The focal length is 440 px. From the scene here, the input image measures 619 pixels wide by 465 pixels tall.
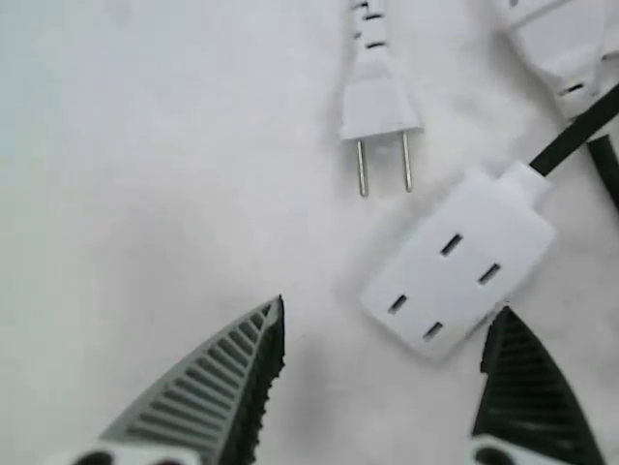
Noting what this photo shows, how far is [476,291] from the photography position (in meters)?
0.120

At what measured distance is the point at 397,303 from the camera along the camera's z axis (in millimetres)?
127

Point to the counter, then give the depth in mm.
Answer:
(146, 145), 128 mm

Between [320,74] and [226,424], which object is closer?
[226,424]

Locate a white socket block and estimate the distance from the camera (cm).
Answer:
[459,263], 11.8 cm

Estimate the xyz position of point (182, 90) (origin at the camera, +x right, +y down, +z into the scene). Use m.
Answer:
(-0.033, -0.038, 0.124)

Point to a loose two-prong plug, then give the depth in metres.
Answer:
(379, 108), 0.110 metres

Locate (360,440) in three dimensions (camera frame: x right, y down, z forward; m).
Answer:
(0.020, 0.069, 0.142)

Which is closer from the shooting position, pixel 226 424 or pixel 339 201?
pixel 226 424

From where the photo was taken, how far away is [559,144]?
0.107 m

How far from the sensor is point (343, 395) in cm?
13.9

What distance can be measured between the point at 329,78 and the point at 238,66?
0.025 metres

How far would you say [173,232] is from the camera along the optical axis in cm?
13.3

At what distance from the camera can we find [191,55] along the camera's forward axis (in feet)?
0.399

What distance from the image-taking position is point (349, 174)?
0.389 feet

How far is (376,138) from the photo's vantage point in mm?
115

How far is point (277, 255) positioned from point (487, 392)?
0.065 m

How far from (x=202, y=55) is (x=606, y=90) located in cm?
10.0

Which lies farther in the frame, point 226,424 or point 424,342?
point 424,342

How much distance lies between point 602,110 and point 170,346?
13.8cm
